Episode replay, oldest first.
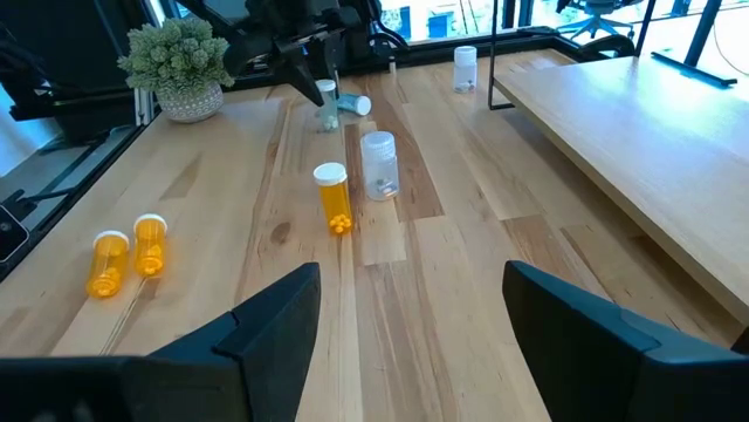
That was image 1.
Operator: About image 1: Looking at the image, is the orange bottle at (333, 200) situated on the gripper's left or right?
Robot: Left
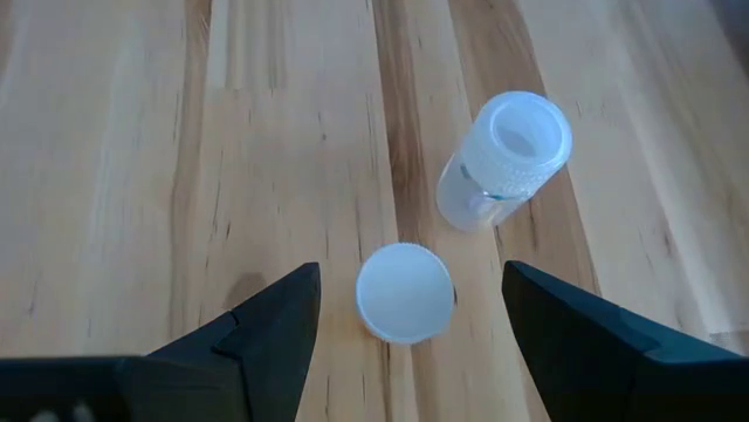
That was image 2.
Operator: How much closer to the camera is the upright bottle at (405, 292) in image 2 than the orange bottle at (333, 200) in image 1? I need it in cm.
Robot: 21.9 centimeters
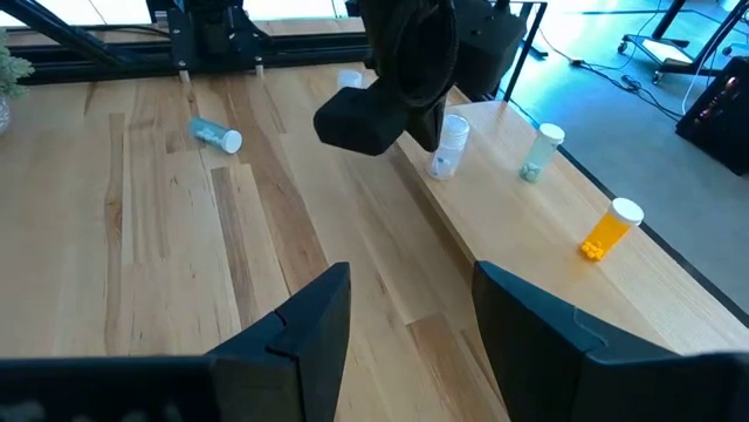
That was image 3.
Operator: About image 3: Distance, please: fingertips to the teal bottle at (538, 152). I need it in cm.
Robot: Roughly 34.4 centimeters
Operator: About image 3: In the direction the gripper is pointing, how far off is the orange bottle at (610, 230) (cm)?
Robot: Roughly 20.7 centimeters
